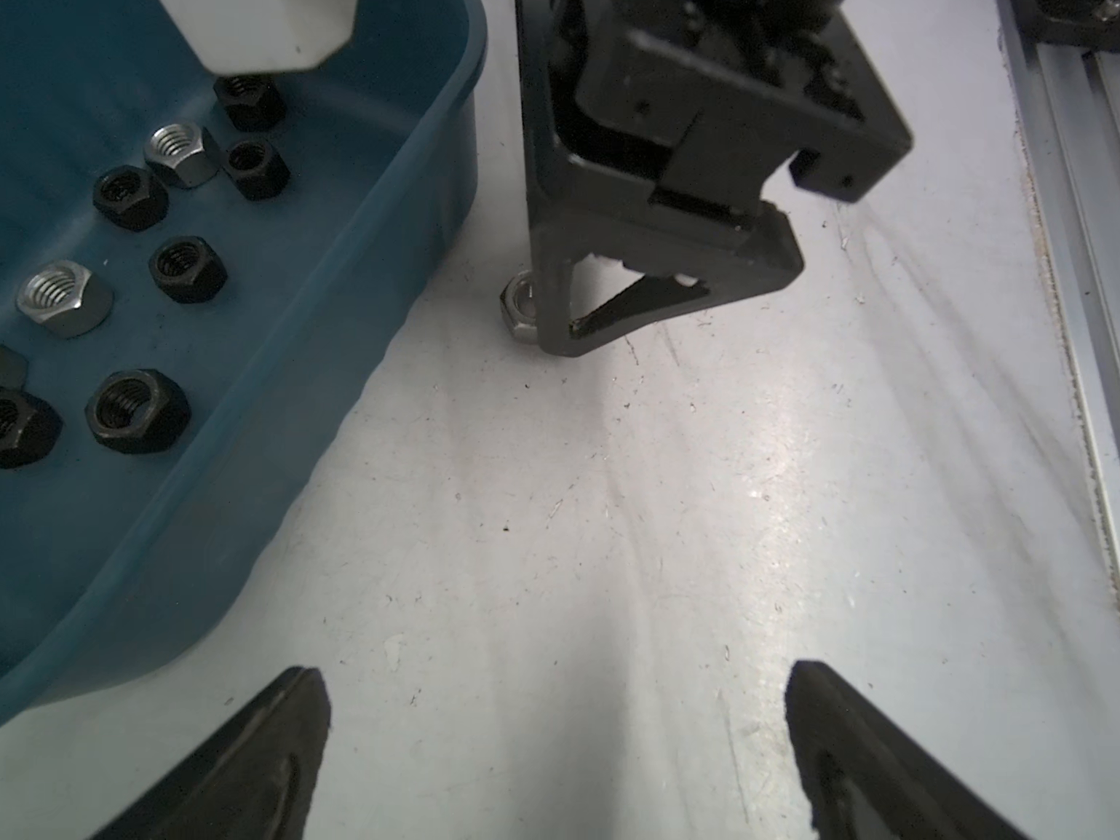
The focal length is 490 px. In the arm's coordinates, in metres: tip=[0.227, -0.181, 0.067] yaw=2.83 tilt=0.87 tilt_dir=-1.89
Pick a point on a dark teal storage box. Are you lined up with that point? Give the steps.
Dark teal storage box: pixel (11, 589)
Going straight down, the gripper lands at: (533, 661)
Offset right in the image ≈ -0.156 m
Offset up in the image ≈ 0.019 m
Image right, in the arm's axes = (cos(yaw), sin(yaw)) = (cos(2.83), sin(2.83)) = (-0.952, 0.307)
Image up, in the arm's axes = (-sin(yaw), cos(yaw)) = (-0.307, -0.952)
Move = offset right · image right + offset up · image up = -0.156 · (-0.952, 0.307) + 0.019 · (-0.307, -0.952) = (0.143, -0.066) m
New position = tip + move = (0.227, -0.181) + (0.143, -0.066) = (0.370, -0.247) m
Distance to move = √(0.143² + (-0.066)²) = 0.157 m
Lined up (within 0.02 m)? 0.157 ≥ 0.02, so no
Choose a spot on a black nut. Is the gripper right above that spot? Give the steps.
Black nut: pixel (137, 407)
Going straight down, the gripper lands at: (533, 661)
Offset right in the image ≈ -0.134 m
Offset up in the image ≈ 0.073 m
Image right, in the arm's axes = (cos(yaw), sin(yaw)) = (cos(2.83), sin(2.83)) = (-0.952, 0.307)
Image up, in the arm's axes = (-sin(yaw), cos(yaw)) = (-0.307, -0.952)
Move = offset right · image right + offset up · image up = -0.134 · (-0.952, 0.307) + 0.073 · (-0.307, -0.952) = (0.105, -0.111) m
New position = tip + move = (0.227, -0.181) + (0.105, -0.111) = (0.332, -0.292) m
Distance to move = √(0.105² + (-0.111)²) = 0.153 m
Lined up (within 0.02 m)? 0.153 ≥ 0.02, so no
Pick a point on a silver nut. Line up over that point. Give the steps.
Silver nut: pixel (64, 298)
Going straight down, the gripper lands at: (533, 661)
Offset right in the image ≈ -0.164 m
Offset up in the image ≈ 0.107 m
Image right, in the arm's axes = (cos(yaw), sin(yaw)) = (cos(2.83), sin(2.83)) = (-0.952, 0.307)
Image up, in the arm's axes = (-sin(yaw), cos(yaw)) = (-0.307, -0.952)
Move = offset right · image right + offset up · image up = -0.164 · (-0.952, 0.307) + 0.107 · (-0.307, -0.952) = (0.123, -0.152) m
New position = tip + move = (0.227, -0.181) + (0.123, -0.152) = (0.350, -0.333) m
Distance to move = √(0.123² + (-0.152)²) = 0.196 m
Already lined up (within 0.02 m)? 0.196 ≥ 0.02, so no
